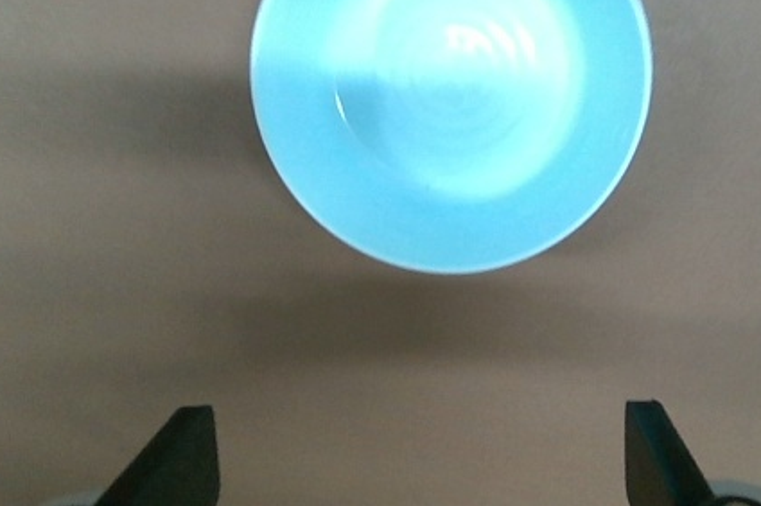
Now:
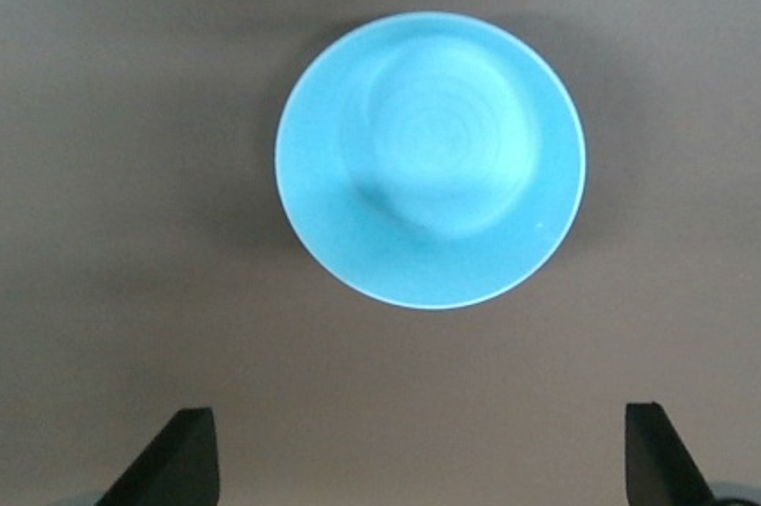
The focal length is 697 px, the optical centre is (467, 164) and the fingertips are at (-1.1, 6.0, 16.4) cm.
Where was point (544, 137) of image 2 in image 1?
[595, 57]
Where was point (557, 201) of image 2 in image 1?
[606, 147]
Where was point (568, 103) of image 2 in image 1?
[633, 7]
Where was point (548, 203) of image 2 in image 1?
[593, 152]
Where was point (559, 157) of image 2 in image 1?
[614, 83]
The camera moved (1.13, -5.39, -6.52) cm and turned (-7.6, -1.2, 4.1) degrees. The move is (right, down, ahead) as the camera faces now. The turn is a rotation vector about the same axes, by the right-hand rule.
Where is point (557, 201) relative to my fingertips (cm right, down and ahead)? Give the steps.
Match in image 1: (606, 147)
Lens distortion: small
With the camera's turn undone = (606, 147) rotated by (7.6, 1.2, -4.1) degrees = (618, 43)
Disparity in y = 43 - 201 = -158 px
Pixels from centre = 43 - 164 = -121 px
Depth = (focal length · move down - pixels from centre · move ahead) / disparity = (697 · (-5.39) - (-121) · (-6.52)) / (-158) = (-3756.83 - 788.92) / (-158) = -4545.75 / (-158) = 28.8 cm
Right of the camera = (x - centre x) · depth / focal length = (557 - 467) · 28.8 / 697 = 3.7 cm
Down from the camera = (y - centre y) · depth / focal length = (201 - 164) · 28.8 / 697 = 1.5 cm
From the fingertips = (right, down, depth) - fingertips = (3.7, 1.5, 28.8) - (-1.1, 6.0, 16.4) = (4.8, -4.5, 12.4) cm
Between the fingers? no
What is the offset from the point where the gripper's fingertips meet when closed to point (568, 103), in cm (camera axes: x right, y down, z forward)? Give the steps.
Match in image 1: (633, 7)
Lens distortion: small
With the camera's turn undone = (633, 7) rotated by (7.6, 1.2, -4.1) degrees = (640, -108)
Disparity in y = -108 - 103 = -211 px
Pixels from centre = -108 - 164 = -272 px
Depth = (focal length · move down - pixels from centre · move ahead) / disparity = (697 · (-5.39) - (-272) · (-6.52)) / (-211) = (-3756.83 - 1773.44) / (-211) = -5530.27 / (-211) = 26.2 cm
Right of the camera = (x - centre x) · depth / focal length = (568 - 467) · 26.2 / 697 = 3.8 cm
Down from the camera = (y - centre y) · depth / focal length = (103 - 164) · 26.2 / 697 = -2.3 cm
From the fingertips = (right, down, depth) - fingertips = (3.8, -2.3, 26.2) - (-1.1, 6.0, 16.4) = (4.9, -8.3, 9.8) cm
Between the fingers? no
